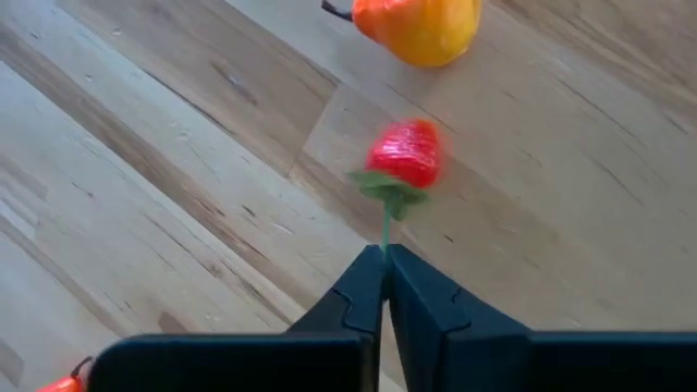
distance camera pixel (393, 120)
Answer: 12.0 cm
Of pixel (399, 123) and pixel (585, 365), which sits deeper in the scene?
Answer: pixel (399, 123)
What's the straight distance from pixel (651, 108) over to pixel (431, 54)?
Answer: 6.3 cm
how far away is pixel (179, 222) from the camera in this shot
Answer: 16.2 cm
